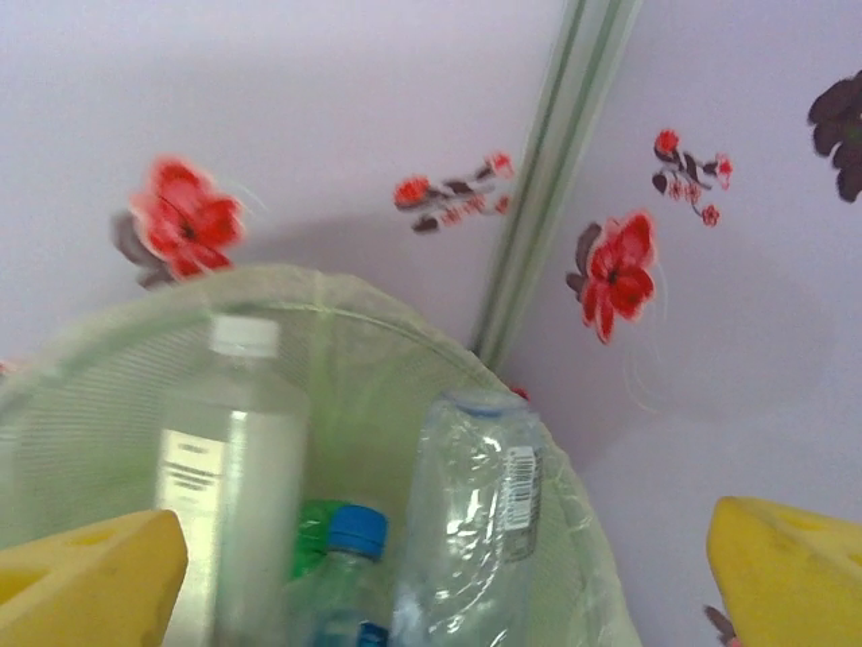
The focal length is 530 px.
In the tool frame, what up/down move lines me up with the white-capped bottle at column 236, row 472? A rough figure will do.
The up/down move of the end effector in its own frame that lines it up with the white-capped bottle at column 236, row 472 is 8 centimeters down.
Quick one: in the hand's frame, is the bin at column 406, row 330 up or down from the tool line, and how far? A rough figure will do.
The up/down offset of the bin at column 406, row 330 from the tool axis, in the tool frame, is 4 centimeters down.
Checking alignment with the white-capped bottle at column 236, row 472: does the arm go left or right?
For alignment with the white-capped bottle at column 236, row 472, the direction of travel is left.
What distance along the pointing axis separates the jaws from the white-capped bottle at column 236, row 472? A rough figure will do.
Measured along the approach axis, the fingertips are short of the white-capped bottle at column 236, row 472 by 11 centimeters.
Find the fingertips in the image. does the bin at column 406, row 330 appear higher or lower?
The bin at column 406, row 330 is higher in the image.
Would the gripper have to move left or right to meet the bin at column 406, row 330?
To bring the tool in line with the bin at column 406, row 330, nudge it left.
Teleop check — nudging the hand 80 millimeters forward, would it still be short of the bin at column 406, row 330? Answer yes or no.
Yes
